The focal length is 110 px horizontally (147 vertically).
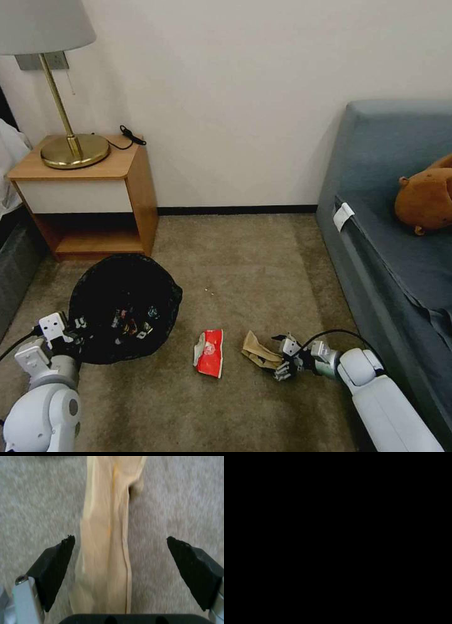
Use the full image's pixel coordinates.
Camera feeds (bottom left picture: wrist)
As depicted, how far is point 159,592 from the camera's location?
15.2cm

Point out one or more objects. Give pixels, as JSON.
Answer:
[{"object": "bag", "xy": [105, 537]}]

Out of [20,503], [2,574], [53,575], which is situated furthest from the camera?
[20,503]

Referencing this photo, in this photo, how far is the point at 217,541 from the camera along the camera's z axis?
6.96 inches

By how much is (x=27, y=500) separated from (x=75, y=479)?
0.070 m

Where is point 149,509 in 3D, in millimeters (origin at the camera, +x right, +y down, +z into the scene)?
(61, -38, 183)

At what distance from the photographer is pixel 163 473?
0.686 ft

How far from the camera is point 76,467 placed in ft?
0.607

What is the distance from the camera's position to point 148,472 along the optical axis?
0.205 m

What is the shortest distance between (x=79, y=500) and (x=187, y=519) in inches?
6.87

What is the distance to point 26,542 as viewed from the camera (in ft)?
0.458

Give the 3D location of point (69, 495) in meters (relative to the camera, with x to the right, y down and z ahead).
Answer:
(-0.062, -0.049, 0.166)

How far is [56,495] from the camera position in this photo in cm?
16.3

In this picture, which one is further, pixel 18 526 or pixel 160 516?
pixel 160 516

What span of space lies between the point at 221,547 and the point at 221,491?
0.316ft

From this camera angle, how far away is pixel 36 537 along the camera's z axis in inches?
5.67

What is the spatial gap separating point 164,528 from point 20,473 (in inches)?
8.89

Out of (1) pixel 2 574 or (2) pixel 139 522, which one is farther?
(2) pixel 139 522
